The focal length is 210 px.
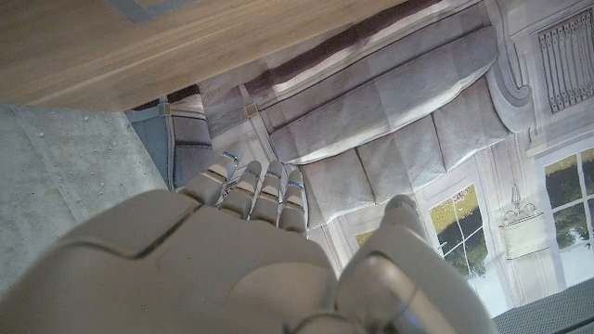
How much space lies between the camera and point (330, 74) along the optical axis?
49.4 centimetres

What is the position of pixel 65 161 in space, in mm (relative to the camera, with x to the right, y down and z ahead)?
(-380, -18, 335)

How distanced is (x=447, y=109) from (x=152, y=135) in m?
0.714

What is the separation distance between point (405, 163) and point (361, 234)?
21.3 cm

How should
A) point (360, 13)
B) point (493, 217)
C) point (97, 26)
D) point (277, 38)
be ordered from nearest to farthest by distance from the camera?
point (97, 26) < point (277, 38) < point (360, 13) < point (493, 217)

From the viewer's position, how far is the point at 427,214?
53.8 centimetres

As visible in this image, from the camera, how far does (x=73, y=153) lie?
13.80 inches

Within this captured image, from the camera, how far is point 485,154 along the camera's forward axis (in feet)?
1.831

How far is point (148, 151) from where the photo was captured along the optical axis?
48.8cm

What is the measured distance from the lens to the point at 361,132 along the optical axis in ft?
1.693

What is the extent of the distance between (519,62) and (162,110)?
2.830 ft

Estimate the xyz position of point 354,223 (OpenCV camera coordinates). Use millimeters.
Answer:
(152, 127, 577)

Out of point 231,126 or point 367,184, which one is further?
point 367,184

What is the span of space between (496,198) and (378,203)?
349 millimetres

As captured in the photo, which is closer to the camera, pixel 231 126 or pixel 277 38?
pixel 277 38

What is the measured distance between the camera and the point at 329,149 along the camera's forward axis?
0.534 meters

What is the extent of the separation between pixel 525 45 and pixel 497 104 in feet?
0.434

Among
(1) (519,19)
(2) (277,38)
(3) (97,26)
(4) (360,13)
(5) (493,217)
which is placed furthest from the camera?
(5) (493,217)

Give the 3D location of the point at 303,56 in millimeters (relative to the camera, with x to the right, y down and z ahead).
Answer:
(10, -258, 487)

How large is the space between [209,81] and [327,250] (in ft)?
1.670

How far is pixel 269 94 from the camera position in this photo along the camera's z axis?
0.489 m

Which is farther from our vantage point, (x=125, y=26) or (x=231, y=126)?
(x=231, y=126)

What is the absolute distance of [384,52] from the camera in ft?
1.570
